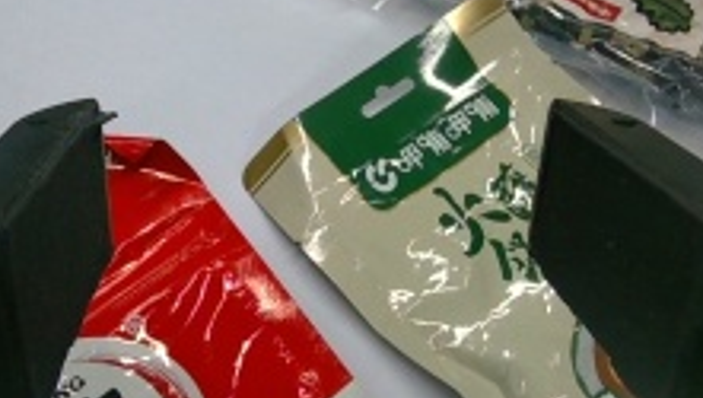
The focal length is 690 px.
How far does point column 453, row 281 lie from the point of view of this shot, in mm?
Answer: Close to 228 mm.
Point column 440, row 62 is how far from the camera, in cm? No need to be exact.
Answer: 27 cm from the camera.
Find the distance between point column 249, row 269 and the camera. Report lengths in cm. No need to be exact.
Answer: 20 cm from the camera.
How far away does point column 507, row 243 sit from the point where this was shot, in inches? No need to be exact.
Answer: 9 in from the camera.
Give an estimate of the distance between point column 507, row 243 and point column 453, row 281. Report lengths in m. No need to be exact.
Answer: Best guess: 0.02 m.
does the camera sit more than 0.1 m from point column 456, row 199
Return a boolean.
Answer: True
